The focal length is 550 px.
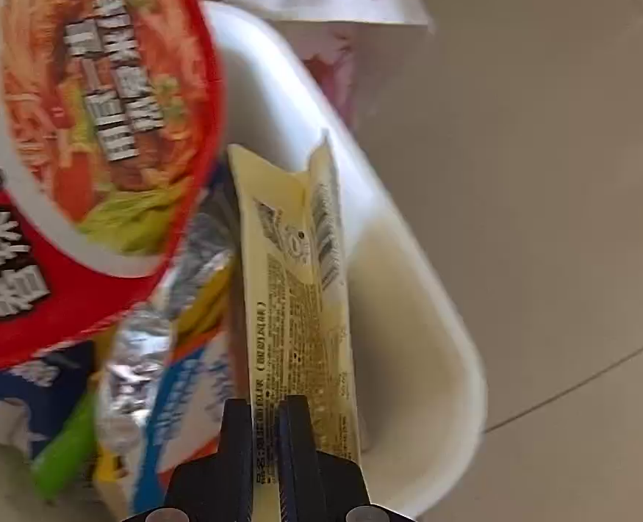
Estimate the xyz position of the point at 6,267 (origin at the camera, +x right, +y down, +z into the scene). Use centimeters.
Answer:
(-6.2, 0.1, 9.6)

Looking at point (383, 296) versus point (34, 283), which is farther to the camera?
point (383, 296)

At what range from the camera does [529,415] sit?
18.95 inches

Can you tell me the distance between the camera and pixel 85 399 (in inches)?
8.92

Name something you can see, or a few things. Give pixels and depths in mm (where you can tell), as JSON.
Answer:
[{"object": "yellow wrapper", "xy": [300, 286]}, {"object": "foil packet", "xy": [146, 360], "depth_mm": 209}, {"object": "bin", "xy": [418, 301], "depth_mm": 202}]

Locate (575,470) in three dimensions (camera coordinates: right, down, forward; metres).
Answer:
(0.261, 0.207, 0.483)

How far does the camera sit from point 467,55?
544 millimetres

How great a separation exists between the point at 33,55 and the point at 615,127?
25.63 inches

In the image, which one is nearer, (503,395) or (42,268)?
(42,268)

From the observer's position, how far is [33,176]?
96mm

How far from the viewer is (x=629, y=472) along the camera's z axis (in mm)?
499

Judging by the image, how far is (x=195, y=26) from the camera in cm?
11.4

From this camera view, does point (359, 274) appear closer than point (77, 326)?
No

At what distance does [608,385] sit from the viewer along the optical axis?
508 mm

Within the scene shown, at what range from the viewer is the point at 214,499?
0.233 ft

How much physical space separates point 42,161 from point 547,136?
553 mm

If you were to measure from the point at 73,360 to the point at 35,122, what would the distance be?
159 millimetres

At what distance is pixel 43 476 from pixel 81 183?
20.0 centimetres
